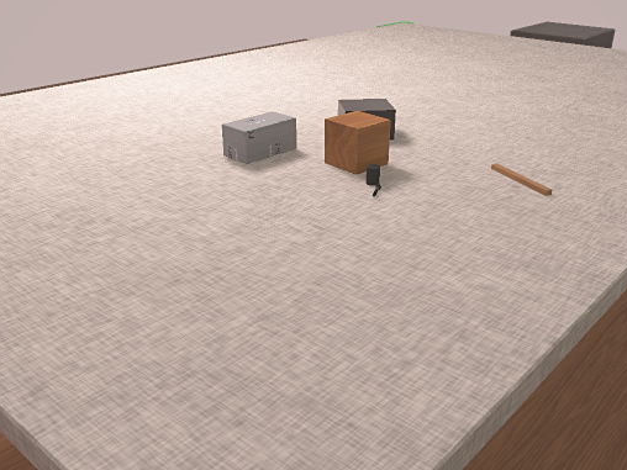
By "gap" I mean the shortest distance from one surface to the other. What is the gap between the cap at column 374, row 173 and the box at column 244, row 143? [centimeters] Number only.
15

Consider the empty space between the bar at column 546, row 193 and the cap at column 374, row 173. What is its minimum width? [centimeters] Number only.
16

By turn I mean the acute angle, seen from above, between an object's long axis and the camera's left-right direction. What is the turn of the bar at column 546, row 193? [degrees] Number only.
65

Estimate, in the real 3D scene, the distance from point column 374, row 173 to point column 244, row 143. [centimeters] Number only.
18

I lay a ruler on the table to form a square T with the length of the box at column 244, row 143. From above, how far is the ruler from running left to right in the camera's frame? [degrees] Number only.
44

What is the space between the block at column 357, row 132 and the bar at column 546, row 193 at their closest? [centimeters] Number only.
13

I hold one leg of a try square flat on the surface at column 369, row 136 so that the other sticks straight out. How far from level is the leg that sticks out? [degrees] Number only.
0

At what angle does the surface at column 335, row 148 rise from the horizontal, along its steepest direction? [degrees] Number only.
90

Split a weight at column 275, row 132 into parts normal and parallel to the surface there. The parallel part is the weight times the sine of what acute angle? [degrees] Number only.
90

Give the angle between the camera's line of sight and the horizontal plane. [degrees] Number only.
26

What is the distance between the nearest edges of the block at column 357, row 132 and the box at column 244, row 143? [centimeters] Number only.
7

